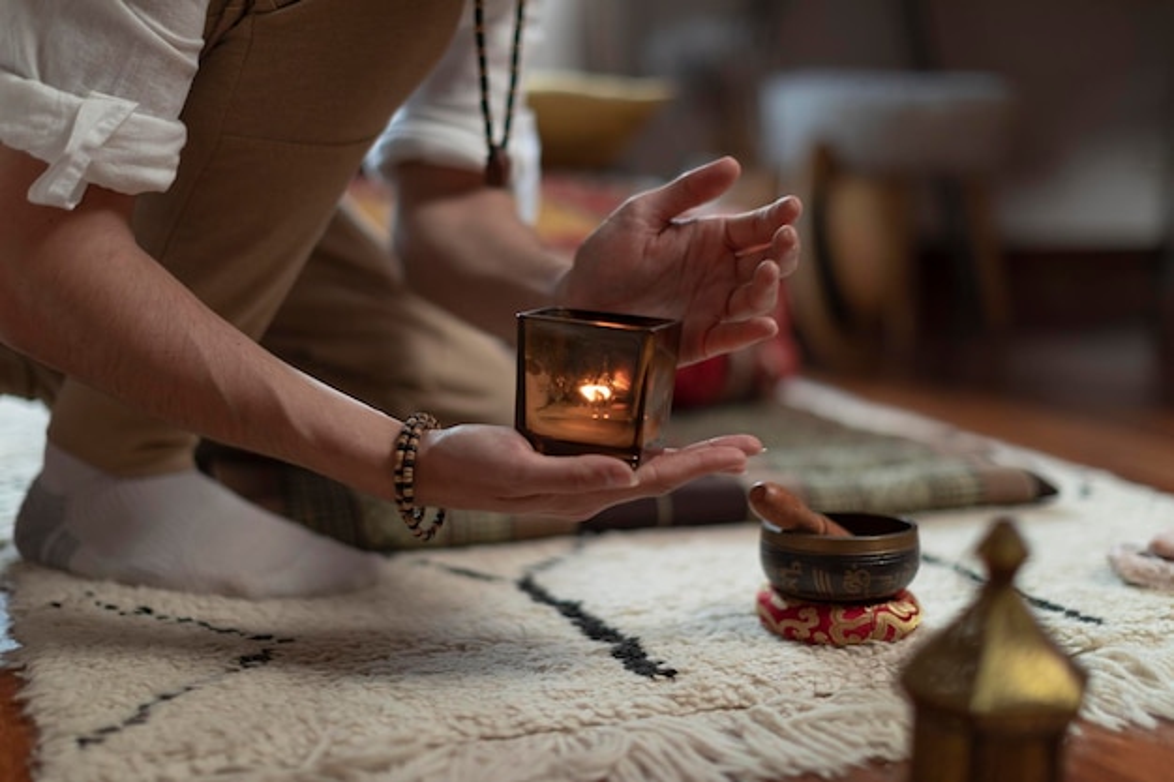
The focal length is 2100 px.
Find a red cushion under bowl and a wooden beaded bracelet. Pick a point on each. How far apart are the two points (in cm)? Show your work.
Red cushion under bowl: at (839, 619), depth ≈ 118.8 cm
Wooden beaded bracelet: at (409, 477), depth ≈ 108.7 cm
Difference across the image ≈ 24.9 cm
Depth difference = 118.8 - 108.7 = 10.1 cm
Total distance = sqrt(difference across the image^2 + depth difference^2) = sqrt(24.9^2 + 10.1^2) = 26.9 cm
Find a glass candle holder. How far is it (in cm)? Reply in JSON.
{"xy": [595, 381], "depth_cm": 110.4}
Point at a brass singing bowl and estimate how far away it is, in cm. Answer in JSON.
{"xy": [842, 559], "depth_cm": 117.6}
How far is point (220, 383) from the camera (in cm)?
108.6
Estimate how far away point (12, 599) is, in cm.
126.9
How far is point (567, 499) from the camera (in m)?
1.073
